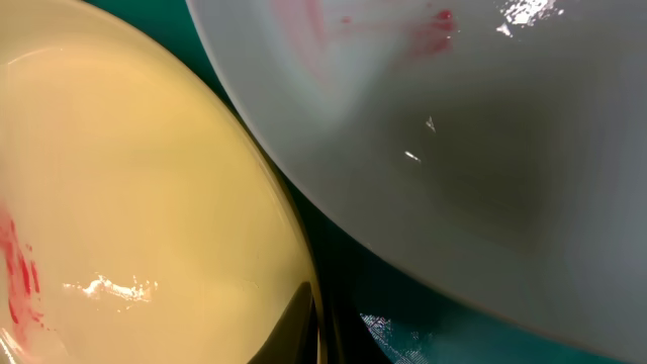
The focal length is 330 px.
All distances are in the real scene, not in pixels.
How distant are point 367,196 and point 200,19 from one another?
0.066 metres

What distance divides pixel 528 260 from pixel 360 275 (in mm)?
43

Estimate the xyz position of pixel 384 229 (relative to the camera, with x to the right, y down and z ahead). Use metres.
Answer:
(0.017, 0.013, 0.089)

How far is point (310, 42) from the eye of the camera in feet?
0.274

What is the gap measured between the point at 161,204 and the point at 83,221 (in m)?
0.038

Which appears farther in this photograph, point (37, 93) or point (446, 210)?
point (37, 93)

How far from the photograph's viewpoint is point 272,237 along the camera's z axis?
9.7 cm

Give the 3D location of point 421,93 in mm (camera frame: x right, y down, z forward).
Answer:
(24, -21, 80)

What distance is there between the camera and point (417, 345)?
0.317ft

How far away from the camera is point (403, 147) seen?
83 millimetres

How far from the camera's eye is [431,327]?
95mm

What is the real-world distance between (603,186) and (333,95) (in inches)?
2.62

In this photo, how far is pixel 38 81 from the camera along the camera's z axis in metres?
0.114

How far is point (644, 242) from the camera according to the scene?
0.243 feet

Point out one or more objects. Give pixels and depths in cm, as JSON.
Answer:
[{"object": "red-smeared blue plate", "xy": [475, 120], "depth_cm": 7.8}]

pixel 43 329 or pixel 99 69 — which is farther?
pixel 43 329

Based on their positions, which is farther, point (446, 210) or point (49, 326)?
point (49, 326)

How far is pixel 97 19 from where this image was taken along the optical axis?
0.332ft
